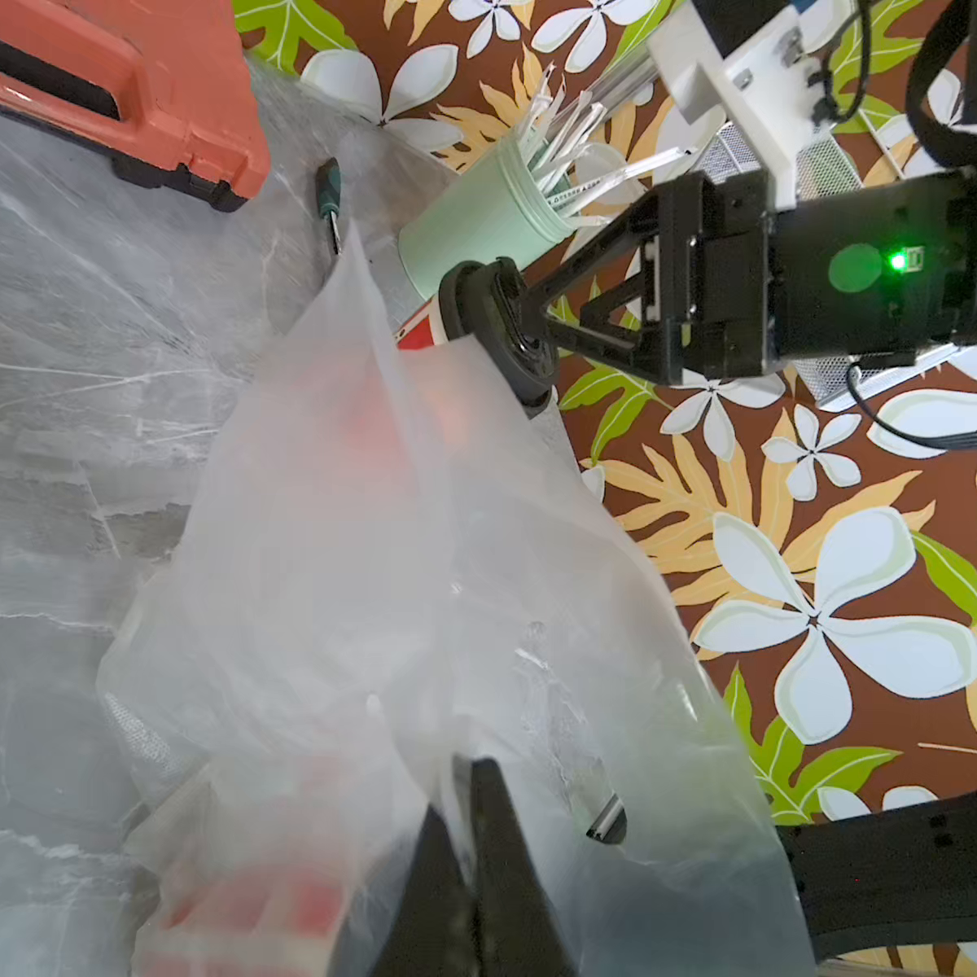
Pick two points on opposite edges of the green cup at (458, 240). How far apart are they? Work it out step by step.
Physical size ≈ 15.2 cm
Edges: (408, 275), (537, 187)
Apparent size = √((537 - 408)² + (275 - 187)²) = 156 px
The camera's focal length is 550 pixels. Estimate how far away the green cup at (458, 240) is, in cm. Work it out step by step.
Depth = focal length · physical size / apparent size = 550 · 15.2 / 156 = 53.6 cm
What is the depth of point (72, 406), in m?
0.288
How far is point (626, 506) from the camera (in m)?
0.753
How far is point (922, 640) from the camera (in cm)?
56.7
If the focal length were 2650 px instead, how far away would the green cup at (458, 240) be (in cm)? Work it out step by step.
Depth = focal length · physical size / apparent size = 2650 · 15.2 / 156 = 258.2 cm
